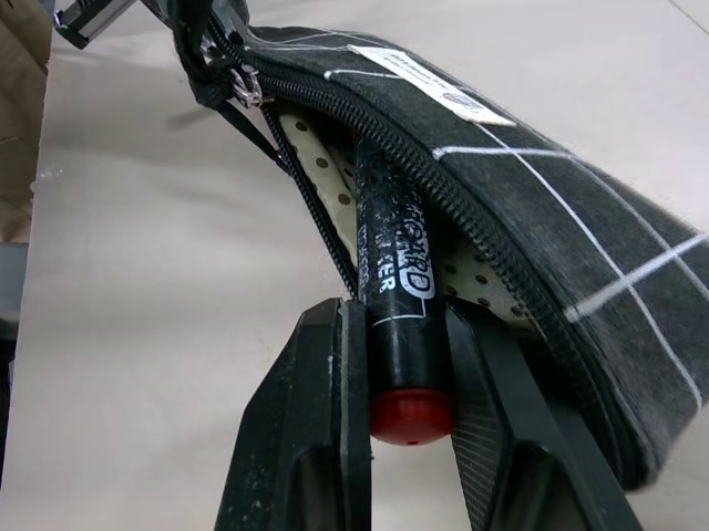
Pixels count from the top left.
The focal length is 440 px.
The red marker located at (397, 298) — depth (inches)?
3.5 in
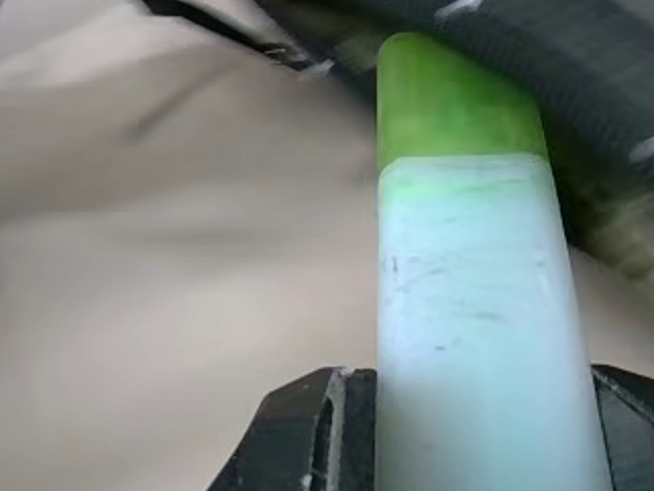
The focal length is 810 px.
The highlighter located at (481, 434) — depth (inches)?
3.1 in
